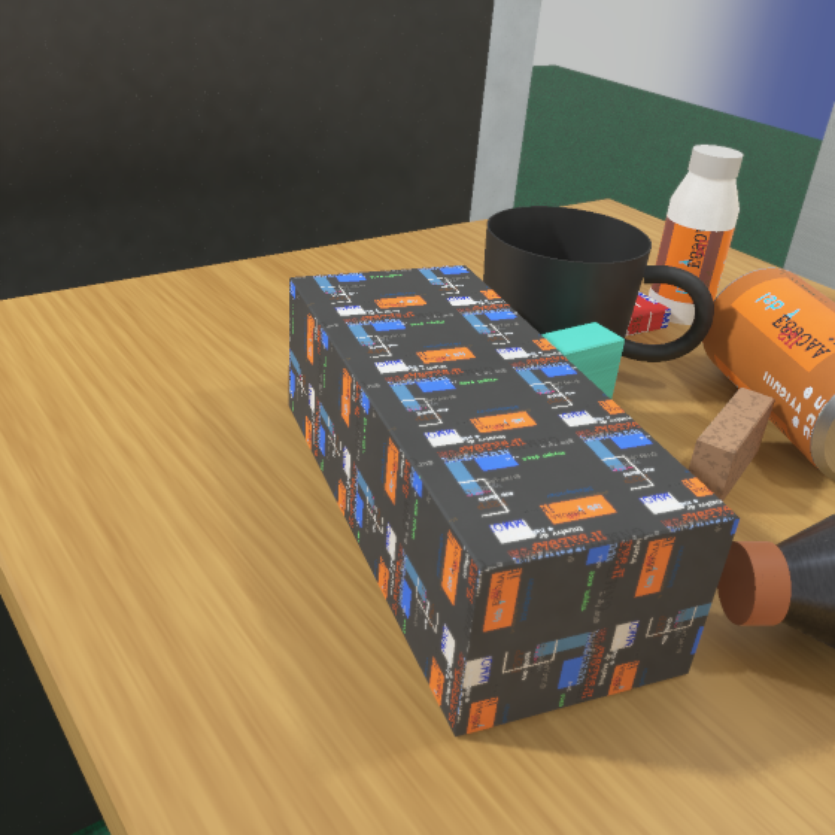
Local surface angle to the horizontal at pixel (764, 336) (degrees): 61
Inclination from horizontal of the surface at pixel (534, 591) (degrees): 90
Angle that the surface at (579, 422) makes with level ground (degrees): 0
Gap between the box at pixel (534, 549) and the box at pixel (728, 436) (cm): 6.4
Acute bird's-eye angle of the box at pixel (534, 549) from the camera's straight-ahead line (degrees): 24
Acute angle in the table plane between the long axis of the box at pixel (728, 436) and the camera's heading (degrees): 32
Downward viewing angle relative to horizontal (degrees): 31
